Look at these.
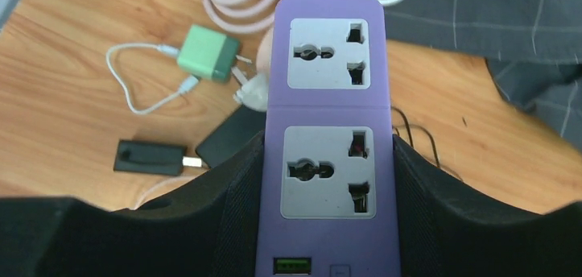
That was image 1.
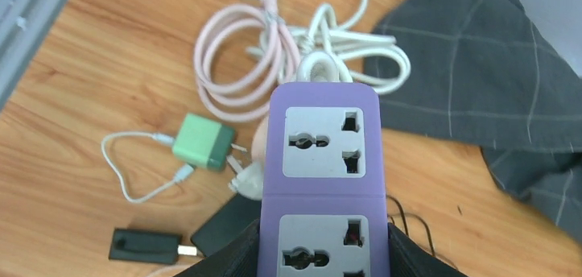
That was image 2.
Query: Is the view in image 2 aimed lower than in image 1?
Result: No
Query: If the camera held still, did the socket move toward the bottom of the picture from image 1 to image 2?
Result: Yes
